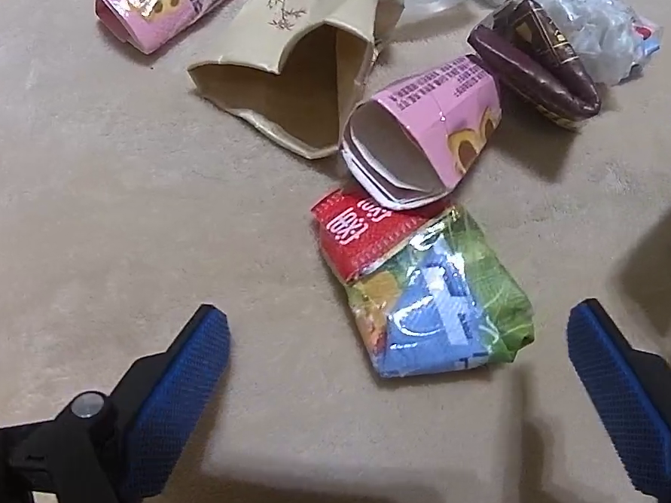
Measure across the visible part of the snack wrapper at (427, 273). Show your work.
Actual size ≈ 4.4 cm
Edge pixels: (351, 308), (488, 246)
Size in the image = √((488 - 351)² + (308 - 246)²) = 150 px
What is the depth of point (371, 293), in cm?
12.5
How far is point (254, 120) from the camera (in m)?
0.156
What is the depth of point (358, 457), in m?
0.115
